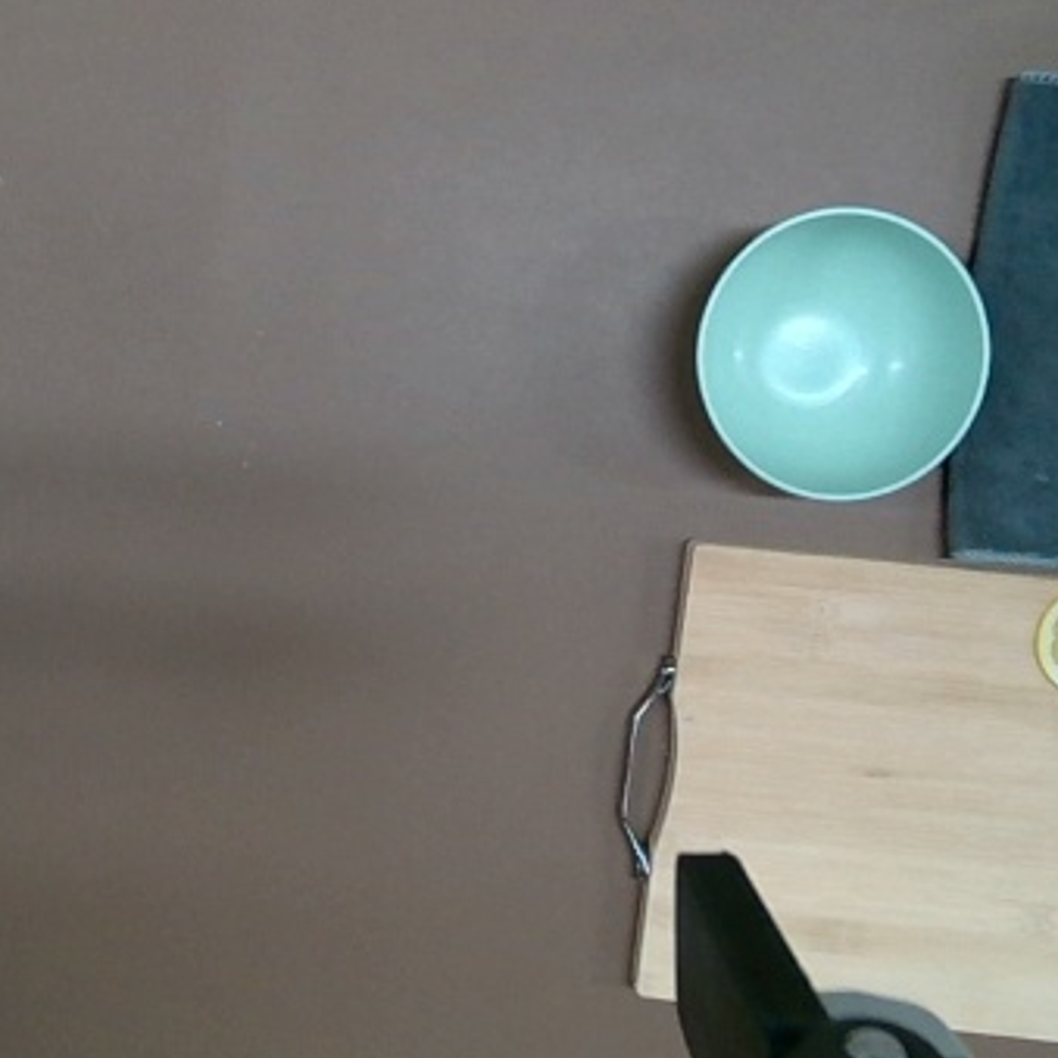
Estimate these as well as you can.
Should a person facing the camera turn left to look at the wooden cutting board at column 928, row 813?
yes
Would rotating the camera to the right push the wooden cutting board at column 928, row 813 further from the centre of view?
no
